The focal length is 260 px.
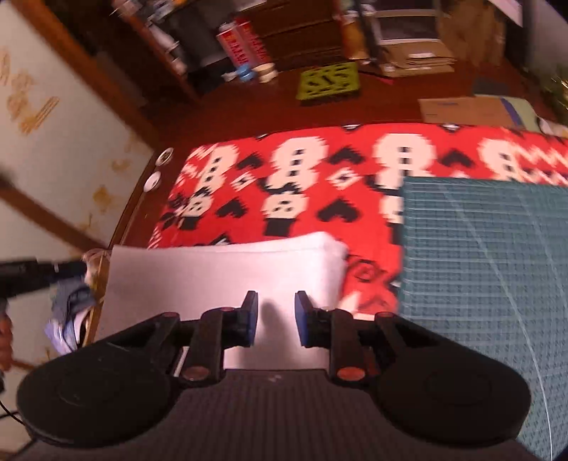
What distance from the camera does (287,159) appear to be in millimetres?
347

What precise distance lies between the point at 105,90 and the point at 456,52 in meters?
1.95

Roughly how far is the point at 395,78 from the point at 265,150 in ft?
3.71

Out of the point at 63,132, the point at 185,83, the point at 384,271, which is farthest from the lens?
the point at 185,83

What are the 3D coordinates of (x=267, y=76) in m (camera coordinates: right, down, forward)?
(-0.057, -1.017, 1.456)

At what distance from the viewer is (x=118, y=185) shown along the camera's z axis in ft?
4.23

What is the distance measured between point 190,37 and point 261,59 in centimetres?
77.3

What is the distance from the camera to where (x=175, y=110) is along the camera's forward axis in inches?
72.09

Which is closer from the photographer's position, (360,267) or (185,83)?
(360,267)

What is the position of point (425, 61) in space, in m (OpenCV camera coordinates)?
(0.787, -0.930, 0.998)

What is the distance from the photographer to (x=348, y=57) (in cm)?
122.7

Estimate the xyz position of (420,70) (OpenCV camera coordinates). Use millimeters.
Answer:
(734, -857, 1005)

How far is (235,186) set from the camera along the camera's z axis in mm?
362

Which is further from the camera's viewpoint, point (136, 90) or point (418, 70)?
point (136, 90)

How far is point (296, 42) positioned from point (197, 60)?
3.406ft

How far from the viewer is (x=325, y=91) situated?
1.10 m

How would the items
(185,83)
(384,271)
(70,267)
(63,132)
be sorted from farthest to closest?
(185,83), (63,132), (384,271), (70,267)

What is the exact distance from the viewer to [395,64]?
1.08 m

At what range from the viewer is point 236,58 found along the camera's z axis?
1539mm

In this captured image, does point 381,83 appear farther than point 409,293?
Yes

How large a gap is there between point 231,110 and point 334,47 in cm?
73.0

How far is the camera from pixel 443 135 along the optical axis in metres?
0.27

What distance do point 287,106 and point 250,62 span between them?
0.67 m
